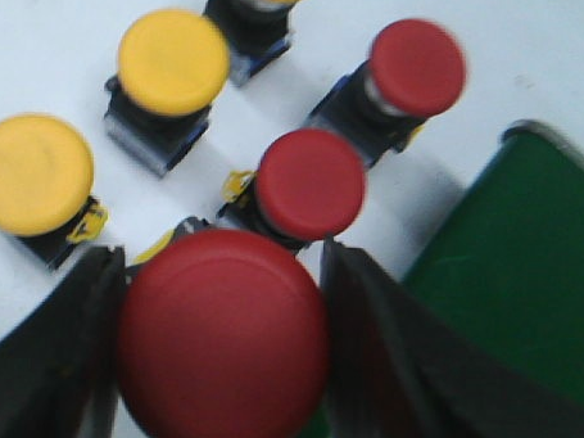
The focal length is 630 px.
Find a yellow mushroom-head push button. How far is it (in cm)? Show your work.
Location: (172, 58)
Endpoints: (117, 71), (209, 107)
Apparent size = √((209 - 117)² + (107 - 71)²) = 99 px
Real size ≈ 3.3 cm
Depth = focal length × real size / apparent size = 630 × 3.3 / 99 = 21.0 cm
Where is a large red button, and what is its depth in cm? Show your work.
Location: (417, 63)
Endpoints: (381, 31), (453, 103)
Apparent size = √((453 - 381)² + (103 - 31)²) = 102 px
Real size ≈ 3.7 cm
Depth = focal length × real size / apparent size = 630 × 3.7 / 102 = 22.9 cm
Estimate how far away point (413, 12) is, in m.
0.334
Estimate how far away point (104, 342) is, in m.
0.102
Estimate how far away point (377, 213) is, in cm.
29.1
